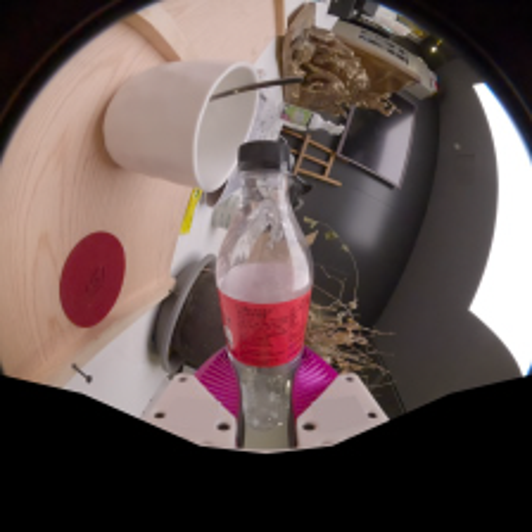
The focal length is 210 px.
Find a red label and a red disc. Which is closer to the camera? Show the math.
Red label: at (267, 336), depth ≈ 9.6 cm
Red disc: at (93, 271), depth ≈ 12.8 cm
Comparison: 9.6 < 12.8
Closer: red label
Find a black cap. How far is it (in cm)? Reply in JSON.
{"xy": [255, 153], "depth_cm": 8.4}
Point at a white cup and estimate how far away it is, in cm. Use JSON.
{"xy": [162, 122], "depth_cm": 6.8}
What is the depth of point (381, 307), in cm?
263.1
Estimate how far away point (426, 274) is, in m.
2.008
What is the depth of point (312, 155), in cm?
208.1
